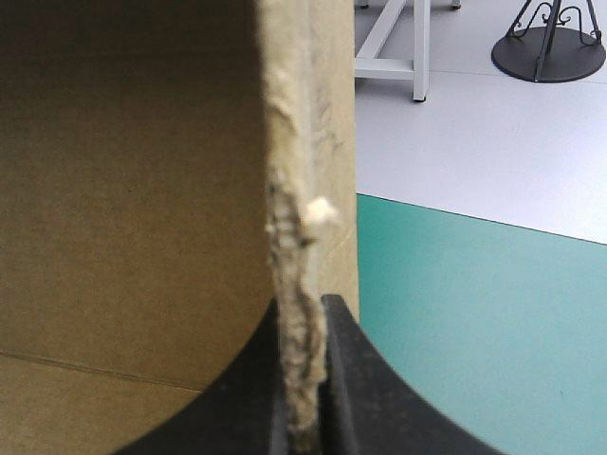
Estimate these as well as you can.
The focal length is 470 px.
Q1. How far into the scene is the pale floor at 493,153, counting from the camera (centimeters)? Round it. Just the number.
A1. 194

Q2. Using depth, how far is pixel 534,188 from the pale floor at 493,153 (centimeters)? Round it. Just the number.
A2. 23

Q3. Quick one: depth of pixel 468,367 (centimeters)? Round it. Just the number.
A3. 52

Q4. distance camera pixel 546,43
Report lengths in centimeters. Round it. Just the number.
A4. 240

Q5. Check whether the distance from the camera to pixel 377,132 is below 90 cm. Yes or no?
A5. no

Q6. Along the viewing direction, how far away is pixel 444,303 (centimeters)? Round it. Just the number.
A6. 58

